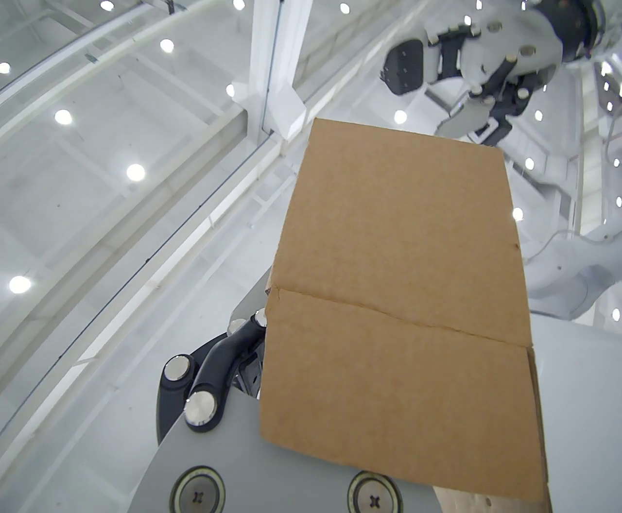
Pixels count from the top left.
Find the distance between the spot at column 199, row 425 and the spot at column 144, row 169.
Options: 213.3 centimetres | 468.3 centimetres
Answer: 468.3 centimetres
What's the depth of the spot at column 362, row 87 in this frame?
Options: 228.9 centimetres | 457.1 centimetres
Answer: 457.1 centimetres
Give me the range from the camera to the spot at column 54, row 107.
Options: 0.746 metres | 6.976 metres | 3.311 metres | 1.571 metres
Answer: 3.311 metres
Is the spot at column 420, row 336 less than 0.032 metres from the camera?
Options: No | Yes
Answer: No
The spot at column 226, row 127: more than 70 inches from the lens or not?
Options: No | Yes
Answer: Yes
